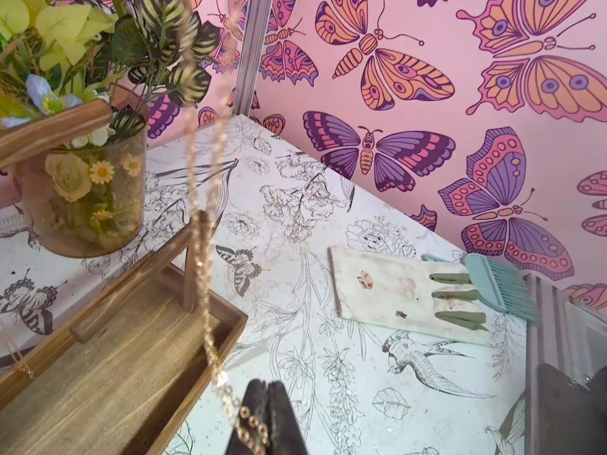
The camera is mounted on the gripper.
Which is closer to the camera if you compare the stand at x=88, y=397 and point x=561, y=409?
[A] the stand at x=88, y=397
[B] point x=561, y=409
A
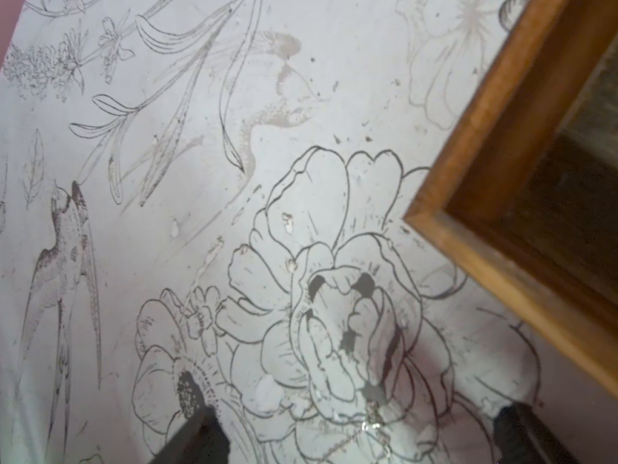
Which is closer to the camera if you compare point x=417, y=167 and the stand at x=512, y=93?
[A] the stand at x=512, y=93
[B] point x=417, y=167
A
